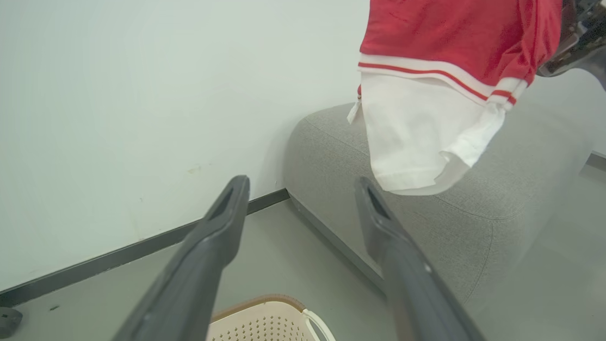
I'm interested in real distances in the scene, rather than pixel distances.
straight-line distance the spot at pixel (476, 189) to the spot at pixel (211, 70): 55.5 cm
depth reading for the spot at pixel (300, 56): 66.6 cm
distance camera to the spot at pixel (47, 39): 37.6 cm
measured depth of the spot at pixel (536, 204): 46.4 cm
the spot at pixel (30, 156)/the spot at pixel (159, 233) farther from lens: the spot at pixel (159, 233)
nearest to cam (the spot at pixel (476, 189)|the spot at pixel (211, 70)): the spot at pixel (476, 189)
